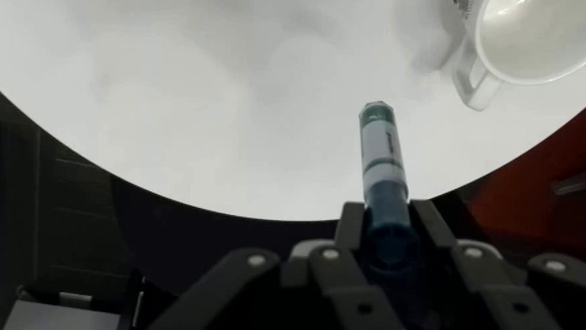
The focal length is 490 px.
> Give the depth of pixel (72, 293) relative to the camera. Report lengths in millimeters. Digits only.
1640
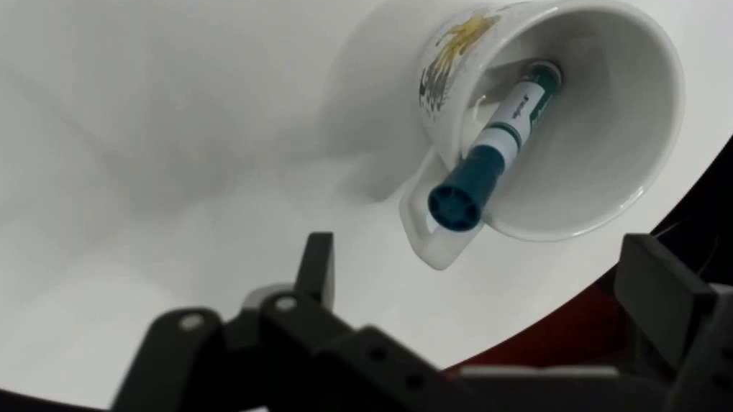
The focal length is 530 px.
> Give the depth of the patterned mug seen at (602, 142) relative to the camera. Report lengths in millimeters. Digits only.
233
